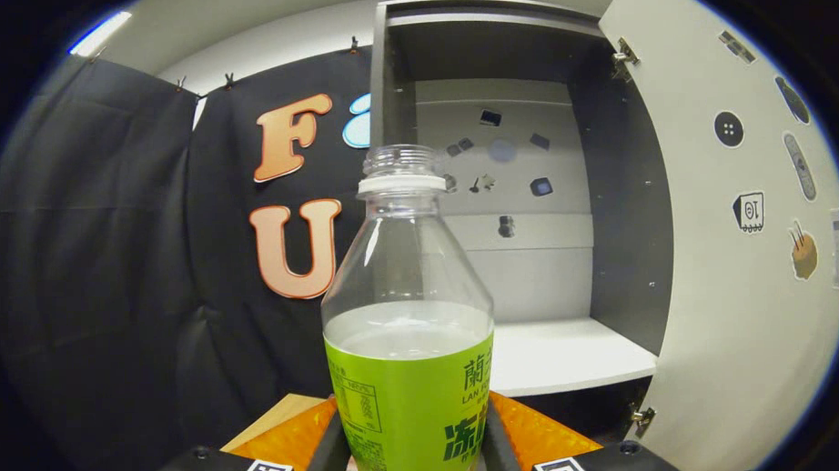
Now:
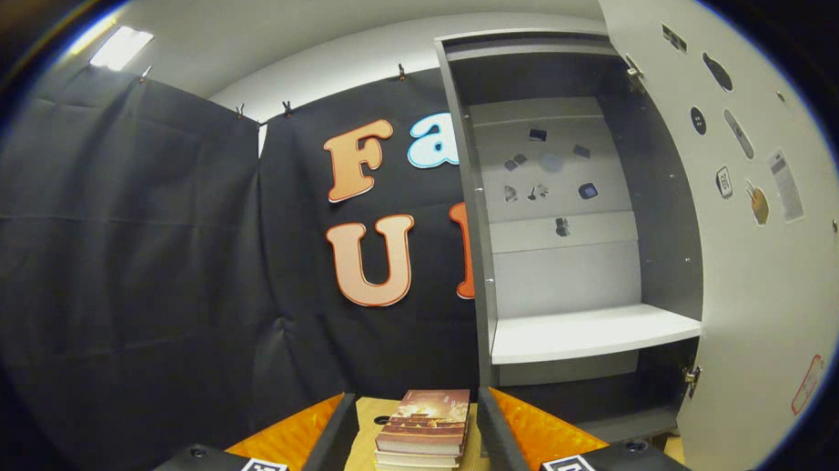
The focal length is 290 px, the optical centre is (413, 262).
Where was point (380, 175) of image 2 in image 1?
[311, 154]
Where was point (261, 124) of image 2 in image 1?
[200, 97]
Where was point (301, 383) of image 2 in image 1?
[228, 379]
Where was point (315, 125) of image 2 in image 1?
[253, 99]
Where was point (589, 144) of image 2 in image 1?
[549, 133]
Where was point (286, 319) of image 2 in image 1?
[208, 308]
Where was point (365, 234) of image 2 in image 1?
[289, 218]
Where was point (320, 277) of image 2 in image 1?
[244, 263]
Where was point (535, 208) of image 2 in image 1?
[477, 202]
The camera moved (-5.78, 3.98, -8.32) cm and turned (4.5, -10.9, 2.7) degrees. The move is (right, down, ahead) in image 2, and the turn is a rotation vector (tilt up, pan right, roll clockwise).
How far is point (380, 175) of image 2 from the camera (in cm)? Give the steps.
In image 1: (311, 154)
Lens distortion: too large to triangulate
Depth ≈ 93.6 cm
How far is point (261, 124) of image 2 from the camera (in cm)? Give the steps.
In image 1: (200, 97)
Lens distortion: too large to triangulate
Depth ≈ 108.2 cm
